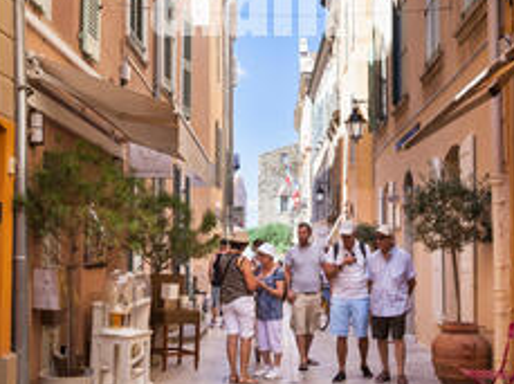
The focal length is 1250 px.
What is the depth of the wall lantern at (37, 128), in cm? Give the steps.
Edges: (36, 109), (36, 147)
Real size ≈ 27.5 cm
Size in pixels = 147 − 109 = 38 px
Distance from the camera = focal length × real size ÷ size in pixels = 1250 × 27.5 ÷ 38 = 904.6 cm
